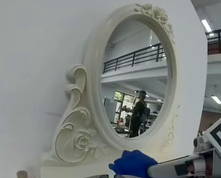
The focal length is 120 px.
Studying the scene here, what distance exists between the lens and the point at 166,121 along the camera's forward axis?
0.582 metres

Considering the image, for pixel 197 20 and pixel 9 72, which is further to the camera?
pixel 197 20

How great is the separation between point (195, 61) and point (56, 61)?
3.163 ft

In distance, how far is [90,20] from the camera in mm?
447

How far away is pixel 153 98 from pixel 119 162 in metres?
0.478

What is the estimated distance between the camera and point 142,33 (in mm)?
571

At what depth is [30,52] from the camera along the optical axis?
1.136 ft

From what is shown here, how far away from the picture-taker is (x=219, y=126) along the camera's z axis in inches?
5.71

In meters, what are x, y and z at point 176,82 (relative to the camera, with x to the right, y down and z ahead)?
(0.371, -0.047, 0.624)

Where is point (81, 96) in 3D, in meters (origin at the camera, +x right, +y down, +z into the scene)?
(-0.090, 0.020, 0.362)

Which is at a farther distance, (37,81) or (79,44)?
(79,44)

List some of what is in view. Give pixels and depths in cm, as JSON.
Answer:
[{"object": "cloth", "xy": [134, 162], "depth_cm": 19.2}]

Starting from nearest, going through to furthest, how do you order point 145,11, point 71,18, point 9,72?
1. point 9,72
2. point 71,18
3. point 145,11

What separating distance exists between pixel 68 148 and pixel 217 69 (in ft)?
10.993

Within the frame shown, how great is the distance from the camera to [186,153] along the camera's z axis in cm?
78.9

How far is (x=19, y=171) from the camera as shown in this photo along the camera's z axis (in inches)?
8.55

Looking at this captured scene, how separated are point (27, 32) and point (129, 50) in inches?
15.60

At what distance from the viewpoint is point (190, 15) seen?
0.865m
